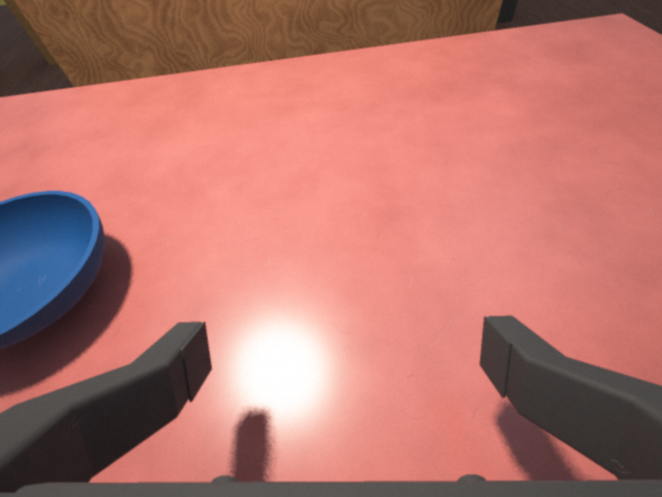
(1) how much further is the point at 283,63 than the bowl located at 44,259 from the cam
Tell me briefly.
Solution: Around 0.14 m deeper.
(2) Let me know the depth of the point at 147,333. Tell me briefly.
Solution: Somewhere near 0.16 m.
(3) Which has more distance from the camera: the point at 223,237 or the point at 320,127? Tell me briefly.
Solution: The point at 320,127 is the more distant one.
